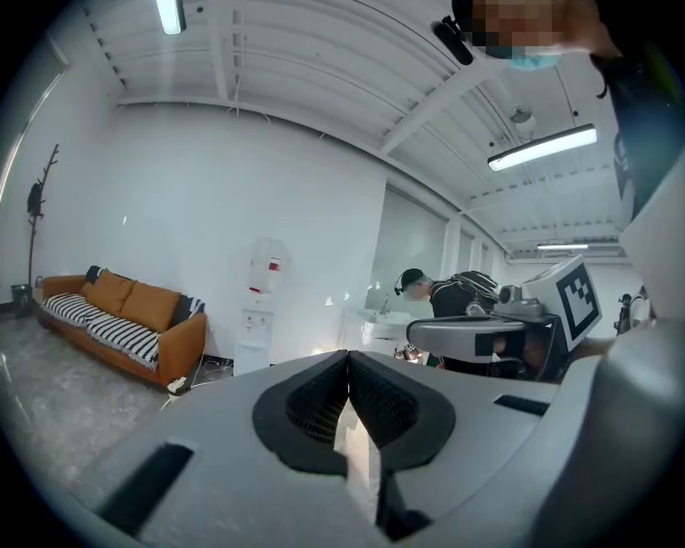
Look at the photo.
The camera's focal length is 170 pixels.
### How far away from the viewer does the surface at x=458, y=131 sit?
A) 0.73 metres
B) 2.09 metres
C) 1.24 metres
C

### In terms of distance to the camera, which is greater: the surface at x=307, y=339 or the surface at x=239, y=272?
A) the surface at x=307, y=339
B) the surface at x=239, y=272
A

### How far is the surface at x=211, y=210 from me, looking through this camera?
A) 2.13 metres
B) 1.31 metres
C) 0.81 metres
B

### Give me the depth of the surface at x=270, y=166.
A) 1.49 metres
B) 0.85 metres
C) 0.49 metres
A

### Depth to the surface at x=239, y=249, please.
A) 0.70 metres
B) 2.07 metres
C) 1.00 metres
D) 1.44 metres
D

### does the camera sit more than 2 metres from the surface at x=287, y=225
A) No
B) Yes
A

